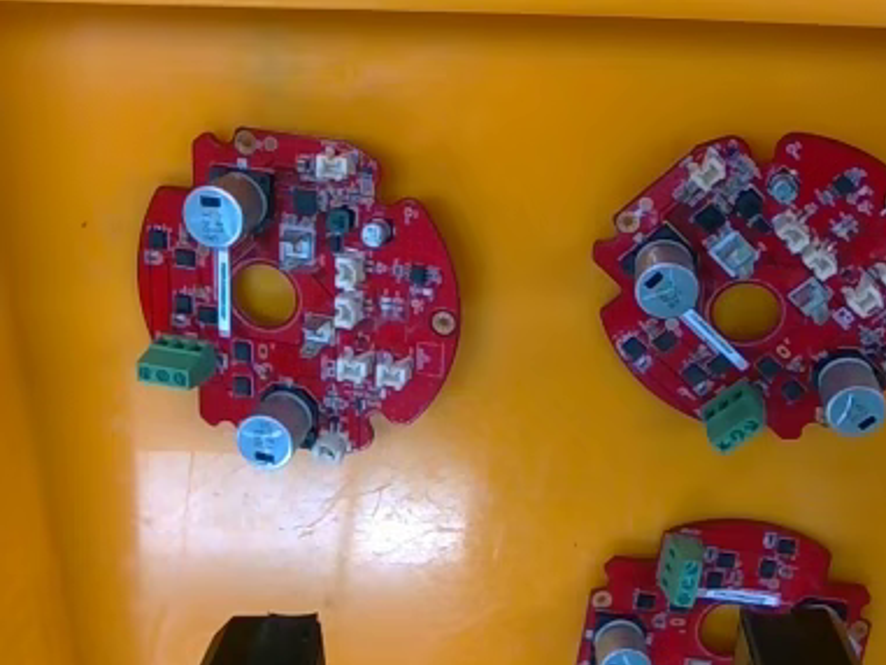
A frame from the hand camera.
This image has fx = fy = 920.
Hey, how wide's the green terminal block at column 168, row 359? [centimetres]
approximately 1.9 cm
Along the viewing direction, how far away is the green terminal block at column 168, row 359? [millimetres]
approximately 246 mm
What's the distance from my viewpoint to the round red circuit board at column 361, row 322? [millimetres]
approximately 245 mm
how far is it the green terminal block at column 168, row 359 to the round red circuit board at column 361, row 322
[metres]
approximately 0.054 m
